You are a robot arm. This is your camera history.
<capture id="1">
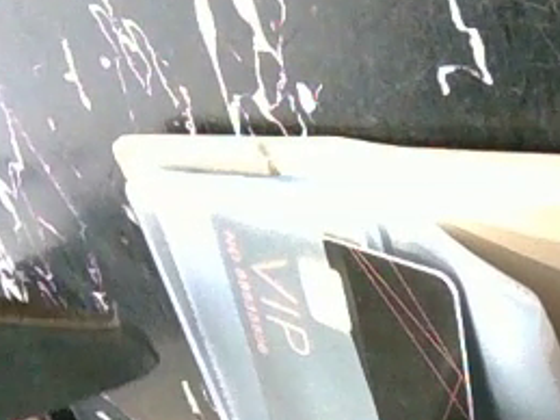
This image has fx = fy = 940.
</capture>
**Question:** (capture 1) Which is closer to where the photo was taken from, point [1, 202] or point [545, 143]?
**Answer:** Point [545, 143].

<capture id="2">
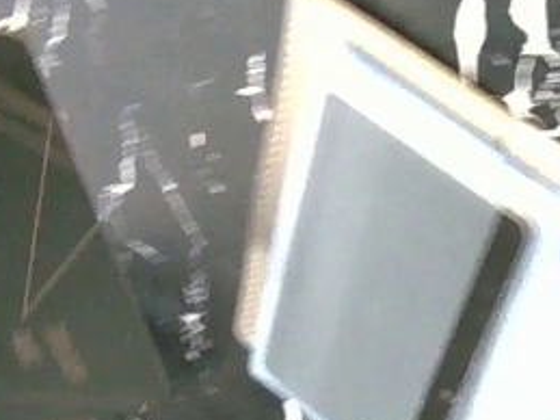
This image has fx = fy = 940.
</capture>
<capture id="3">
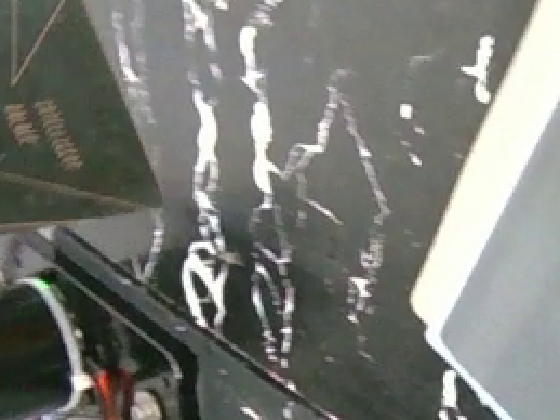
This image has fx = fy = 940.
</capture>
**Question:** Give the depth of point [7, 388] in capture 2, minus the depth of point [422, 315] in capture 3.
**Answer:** -7.4 cm.

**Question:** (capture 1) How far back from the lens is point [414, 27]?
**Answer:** 12.8 cm.

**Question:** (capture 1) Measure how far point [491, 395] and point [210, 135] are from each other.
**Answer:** 8.1 cm.

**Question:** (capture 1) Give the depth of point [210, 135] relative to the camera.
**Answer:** 19.0 cm.

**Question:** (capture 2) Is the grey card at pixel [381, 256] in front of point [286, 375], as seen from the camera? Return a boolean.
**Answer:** True

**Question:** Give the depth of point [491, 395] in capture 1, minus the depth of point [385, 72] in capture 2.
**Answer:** -6.6 cm.

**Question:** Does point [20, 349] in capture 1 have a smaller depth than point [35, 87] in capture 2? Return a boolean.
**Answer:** False

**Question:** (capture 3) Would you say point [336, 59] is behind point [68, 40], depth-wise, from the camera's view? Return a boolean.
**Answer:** True

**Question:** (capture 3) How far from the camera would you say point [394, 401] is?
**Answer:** 29.1 cm.

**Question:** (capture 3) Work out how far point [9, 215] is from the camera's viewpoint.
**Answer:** 20.9 cm.

